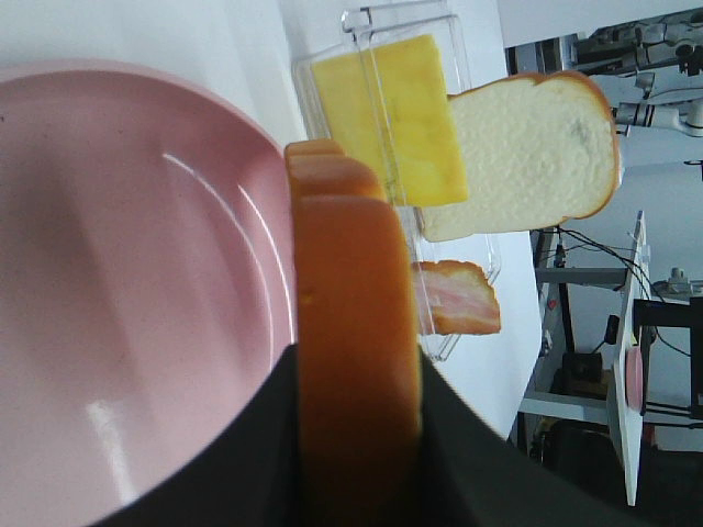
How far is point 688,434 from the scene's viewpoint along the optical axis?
2874mm

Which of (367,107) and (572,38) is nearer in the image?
(367,107)

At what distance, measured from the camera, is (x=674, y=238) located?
3204 millimetres

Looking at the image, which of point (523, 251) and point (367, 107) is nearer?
point (367, 107)

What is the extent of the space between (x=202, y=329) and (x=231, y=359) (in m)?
0.022

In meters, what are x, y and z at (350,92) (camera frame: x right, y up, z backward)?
(0.001, 0.074, -0.274)

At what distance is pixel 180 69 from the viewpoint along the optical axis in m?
0.225

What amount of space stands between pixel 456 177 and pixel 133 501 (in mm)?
220

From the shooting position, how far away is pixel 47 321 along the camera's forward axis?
170mm

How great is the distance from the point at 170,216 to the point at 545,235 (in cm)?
363.0

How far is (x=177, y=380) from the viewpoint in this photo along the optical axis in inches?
8.32

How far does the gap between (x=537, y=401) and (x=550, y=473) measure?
2.017 m

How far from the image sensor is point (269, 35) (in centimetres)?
27.5

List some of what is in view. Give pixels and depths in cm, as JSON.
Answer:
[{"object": "plate", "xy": [131, 275], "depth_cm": 19.6}, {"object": "crust", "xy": [352, 318], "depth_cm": 8.0}]

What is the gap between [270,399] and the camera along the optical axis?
0.092 meters

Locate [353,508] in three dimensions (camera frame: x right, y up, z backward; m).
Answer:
(0.001, -0.039, -0.080)

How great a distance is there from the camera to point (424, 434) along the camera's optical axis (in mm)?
86

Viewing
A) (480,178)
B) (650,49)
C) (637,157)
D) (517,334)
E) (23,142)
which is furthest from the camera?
(650,49)
